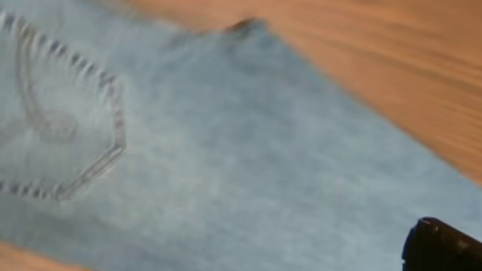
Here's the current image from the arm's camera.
Q1. Does the denim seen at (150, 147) lie on the left-hand or right-hand side of the gripper?
A: right B: left
A1. B

Q2. How far is it from the fingertips to the pocket?
A: 0.164 m B: 0.310 m C: 0.583 m
A2. B

Q3. What's the along-axis gap between the gripper tips and the denim?
A: 0.143 m B: 0.258 m C: 0.466 m
A3. B

